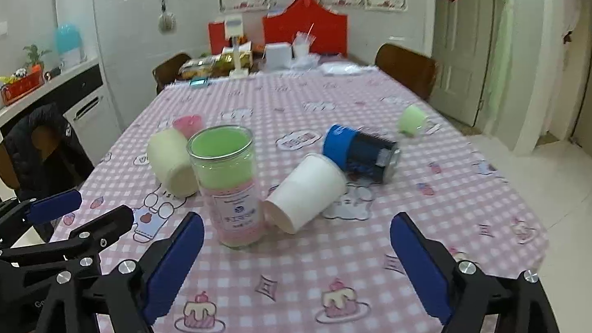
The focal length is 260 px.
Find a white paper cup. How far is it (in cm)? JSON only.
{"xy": [316, 183], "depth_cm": 29.9}
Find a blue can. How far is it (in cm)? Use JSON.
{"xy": [362, 153], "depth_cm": 35.8}
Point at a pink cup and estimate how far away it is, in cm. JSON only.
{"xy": [188, 125], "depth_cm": 42.6}
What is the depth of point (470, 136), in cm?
188.6
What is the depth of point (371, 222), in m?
0.311
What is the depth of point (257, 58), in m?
1.156
